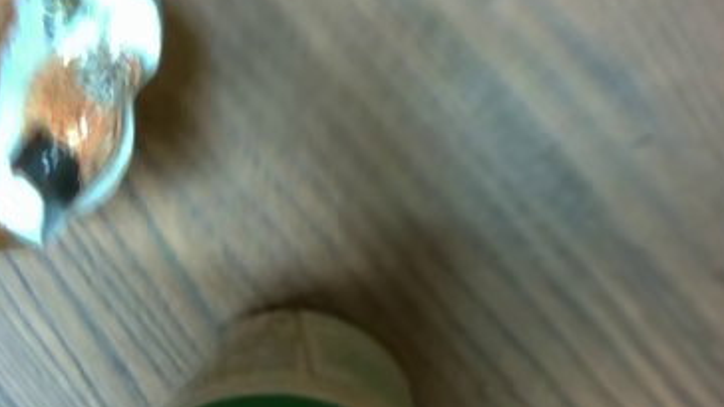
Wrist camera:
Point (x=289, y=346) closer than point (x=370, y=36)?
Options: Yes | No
Yes
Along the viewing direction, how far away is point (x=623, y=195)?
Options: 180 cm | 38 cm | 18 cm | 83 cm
18 cm
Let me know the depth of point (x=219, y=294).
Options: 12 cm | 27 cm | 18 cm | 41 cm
18 cm
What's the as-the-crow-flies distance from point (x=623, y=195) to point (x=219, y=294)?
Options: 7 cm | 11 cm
11 cm
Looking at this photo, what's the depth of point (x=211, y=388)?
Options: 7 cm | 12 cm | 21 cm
12 cm
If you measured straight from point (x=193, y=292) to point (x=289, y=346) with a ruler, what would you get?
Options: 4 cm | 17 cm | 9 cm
4 cm
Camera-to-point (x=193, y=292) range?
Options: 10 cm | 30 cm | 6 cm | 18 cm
18 cm
